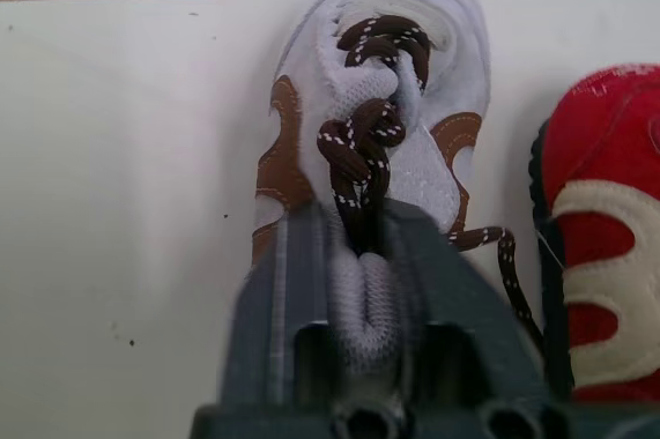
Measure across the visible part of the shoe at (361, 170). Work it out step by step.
Actual size ≈ 5.8 cm
Endpoints: (257, 189), (471, 151)
Size in pixels = √((471 - 257)² + (189 - 151)²) = 217 px
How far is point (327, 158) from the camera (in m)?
0.087
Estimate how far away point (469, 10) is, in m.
0.132
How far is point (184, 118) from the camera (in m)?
0.151
